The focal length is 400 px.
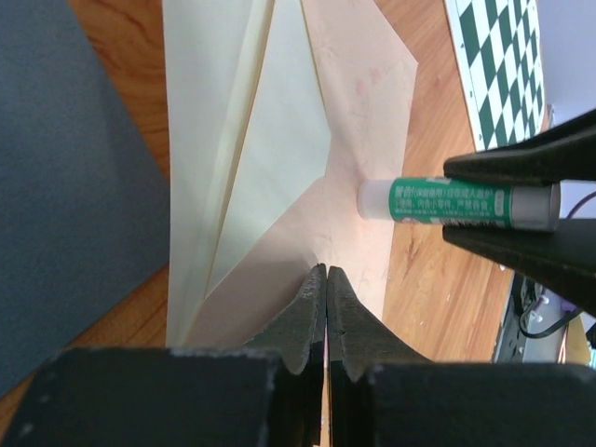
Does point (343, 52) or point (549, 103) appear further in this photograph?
point (549, 103)

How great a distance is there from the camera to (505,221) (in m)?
0.133

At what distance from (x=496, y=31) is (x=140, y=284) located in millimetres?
382

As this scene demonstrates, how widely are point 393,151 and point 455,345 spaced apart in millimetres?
164

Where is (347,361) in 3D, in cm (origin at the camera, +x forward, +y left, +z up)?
(6.9, -0.9, -2.4)

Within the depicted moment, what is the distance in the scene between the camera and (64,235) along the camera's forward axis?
0.088m

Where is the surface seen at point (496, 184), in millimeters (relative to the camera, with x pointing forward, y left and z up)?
(133, -68, 13)

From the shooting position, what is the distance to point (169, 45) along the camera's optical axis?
106mm

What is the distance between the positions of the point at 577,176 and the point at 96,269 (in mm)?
123

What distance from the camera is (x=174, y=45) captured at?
0.107m

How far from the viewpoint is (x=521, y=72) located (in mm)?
436

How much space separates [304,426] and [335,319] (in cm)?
4.0

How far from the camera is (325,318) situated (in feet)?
0.325

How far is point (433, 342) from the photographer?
0.250 meters

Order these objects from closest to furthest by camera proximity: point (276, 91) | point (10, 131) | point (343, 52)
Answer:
point (10, 131)
point (276, 91)
point (343, 52)

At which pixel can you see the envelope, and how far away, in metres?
(366,93), 0.179 metres

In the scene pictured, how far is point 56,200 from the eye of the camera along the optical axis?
0.283ft
